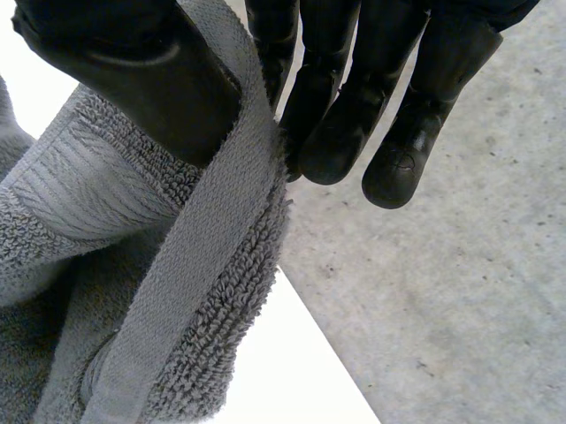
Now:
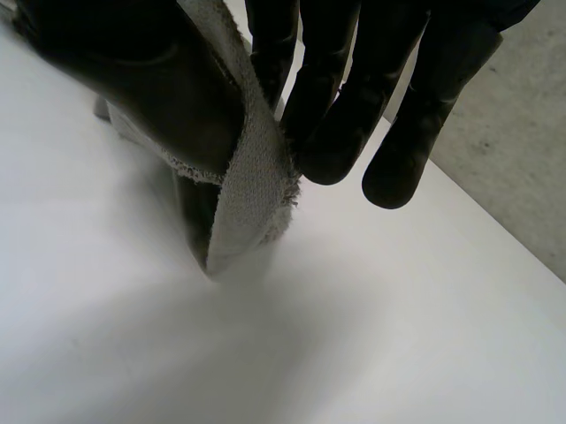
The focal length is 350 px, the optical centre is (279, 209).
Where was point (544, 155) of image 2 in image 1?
[374, 291]
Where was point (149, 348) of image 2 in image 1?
out of view
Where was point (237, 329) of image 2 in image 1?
out of view
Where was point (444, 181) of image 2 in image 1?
[289, 298]
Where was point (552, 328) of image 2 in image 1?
out of view
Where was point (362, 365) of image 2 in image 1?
out of view
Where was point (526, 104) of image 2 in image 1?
[366, 242]
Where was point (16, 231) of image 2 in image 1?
out of view
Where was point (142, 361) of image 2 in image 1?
out of view
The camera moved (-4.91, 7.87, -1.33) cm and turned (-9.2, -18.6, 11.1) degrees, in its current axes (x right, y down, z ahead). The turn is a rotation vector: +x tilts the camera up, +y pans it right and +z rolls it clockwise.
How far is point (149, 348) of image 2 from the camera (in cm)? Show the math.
In image 1: out of view, so can't triangulate
Estimated depth ≈ 19.8 cm
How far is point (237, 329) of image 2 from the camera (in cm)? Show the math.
In image 1: out of view, so can't triangulate
Estimated depth ≈ 22.9 cm
